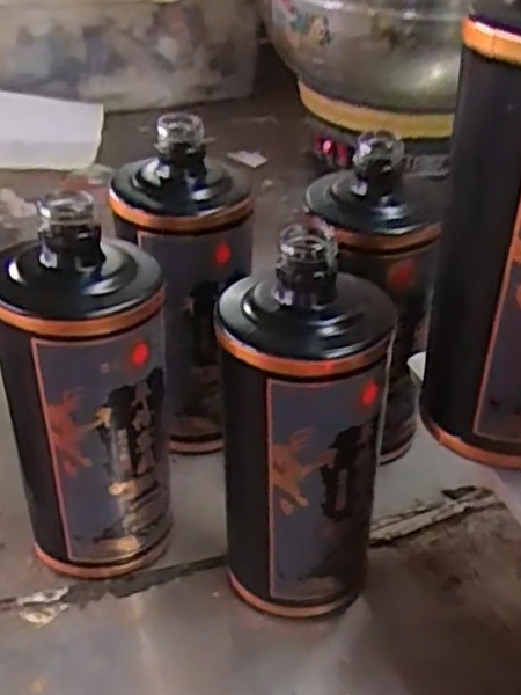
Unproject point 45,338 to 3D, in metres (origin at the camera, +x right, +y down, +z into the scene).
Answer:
(-0.092, -0.002, 0.350)

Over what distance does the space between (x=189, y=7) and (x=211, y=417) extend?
1.874 feet

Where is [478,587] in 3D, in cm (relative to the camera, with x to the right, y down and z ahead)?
(12.6, 13.7, 42.7)

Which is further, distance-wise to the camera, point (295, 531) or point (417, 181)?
point (417, 181)

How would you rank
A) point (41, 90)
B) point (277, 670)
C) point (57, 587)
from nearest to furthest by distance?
point (277, 670) → point (57, 587) → point (41, 90)

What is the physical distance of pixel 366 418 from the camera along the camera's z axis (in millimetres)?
349

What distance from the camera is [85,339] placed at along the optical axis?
0.352 metres

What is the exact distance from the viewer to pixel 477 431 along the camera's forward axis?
325 millimetres

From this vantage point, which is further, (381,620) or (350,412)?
(381,620)

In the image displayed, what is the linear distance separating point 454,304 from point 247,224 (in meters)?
0.172

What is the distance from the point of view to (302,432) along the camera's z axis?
1.111 ft

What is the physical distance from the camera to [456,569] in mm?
439

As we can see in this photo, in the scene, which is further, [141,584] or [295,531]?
[141,584]

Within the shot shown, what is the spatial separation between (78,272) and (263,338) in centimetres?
8.7

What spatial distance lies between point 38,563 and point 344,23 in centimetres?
52.4

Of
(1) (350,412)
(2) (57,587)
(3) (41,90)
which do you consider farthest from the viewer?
(3) (41,90)

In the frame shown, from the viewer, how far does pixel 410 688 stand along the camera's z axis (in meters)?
0.365

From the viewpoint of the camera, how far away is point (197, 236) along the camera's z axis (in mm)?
445

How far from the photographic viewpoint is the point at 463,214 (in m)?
0.295

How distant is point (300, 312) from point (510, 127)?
112 millimetres

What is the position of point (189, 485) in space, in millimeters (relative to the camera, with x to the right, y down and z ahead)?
(-48, 93, 516)

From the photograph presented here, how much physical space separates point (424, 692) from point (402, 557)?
96 mm

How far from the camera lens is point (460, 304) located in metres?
0.306
